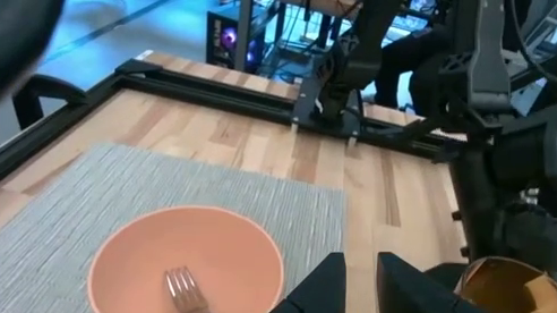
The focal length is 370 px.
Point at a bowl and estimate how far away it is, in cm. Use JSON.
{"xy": [203, 238], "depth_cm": 35.6}
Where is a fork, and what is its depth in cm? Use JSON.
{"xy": [189, 301], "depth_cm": 32.5}
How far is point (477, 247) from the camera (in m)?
0.325
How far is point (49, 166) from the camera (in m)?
0.453
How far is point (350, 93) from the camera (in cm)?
61.8
